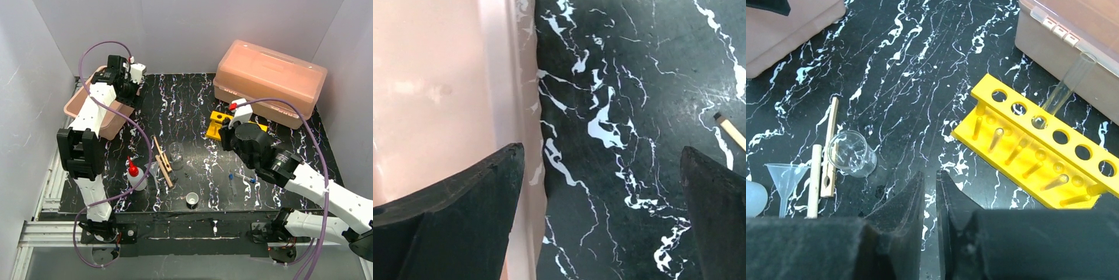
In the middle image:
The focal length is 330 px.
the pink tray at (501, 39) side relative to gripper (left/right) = left
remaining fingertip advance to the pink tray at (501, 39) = 0.027 metres
